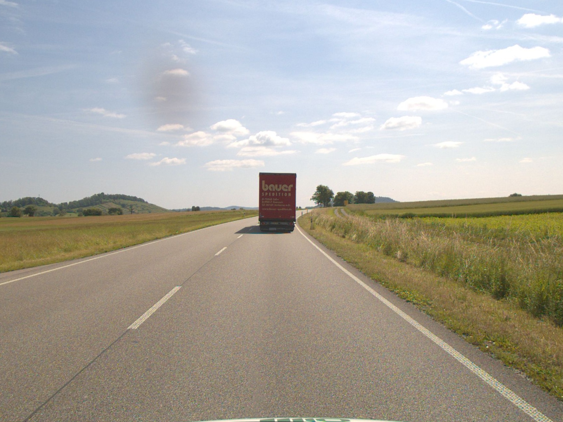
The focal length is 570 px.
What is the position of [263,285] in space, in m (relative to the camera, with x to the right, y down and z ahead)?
(-0.36, 1.44, 11.47)

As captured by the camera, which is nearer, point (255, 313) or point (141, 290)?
point (255, 313)

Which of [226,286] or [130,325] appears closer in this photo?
[130,325]

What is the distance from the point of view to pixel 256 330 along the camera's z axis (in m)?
7.23

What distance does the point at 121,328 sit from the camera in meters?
7.23

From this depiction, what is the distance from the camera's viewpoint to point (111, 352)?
6.06 meters

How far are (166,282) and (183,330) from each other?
4904mm

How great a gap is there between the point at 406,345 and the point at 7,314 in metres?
5.73

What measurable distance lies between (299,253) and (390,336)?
13502mm

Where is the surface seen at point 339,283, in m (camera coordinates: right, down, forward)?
(1.23, 1.46, 11.99)

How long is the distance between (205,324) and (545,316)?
198 inches

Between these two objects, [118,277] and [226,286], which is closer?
[226,286]

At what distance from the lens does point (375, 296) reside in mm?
10138

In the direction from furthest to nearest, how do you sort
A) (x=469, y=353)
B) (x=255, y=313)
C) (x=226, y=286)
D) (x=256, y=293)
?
(x=226, y=286)
(x=256, y=293)
(x=255, y=313)
(x=469, y=353)

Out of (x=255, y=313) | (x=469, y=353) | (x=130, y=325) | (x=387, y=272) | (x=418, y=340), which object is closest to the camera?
(x=469, y=353)

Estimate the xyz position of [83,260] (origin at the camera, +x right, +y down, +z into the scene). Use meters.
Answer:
(-6.22, 1.47, 17.78)

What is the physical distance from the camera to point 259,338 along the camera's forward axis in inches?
267

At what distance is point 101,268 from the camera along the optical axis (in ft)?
49.6

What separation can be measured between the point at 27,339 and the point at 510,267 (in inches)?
330

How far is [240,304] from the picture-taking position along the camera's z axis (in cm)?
916

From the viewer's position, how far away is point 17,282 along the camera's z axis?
12.1 meters

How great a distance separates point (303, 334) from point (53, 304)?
453 cm

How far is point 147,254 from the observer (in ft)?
65.6
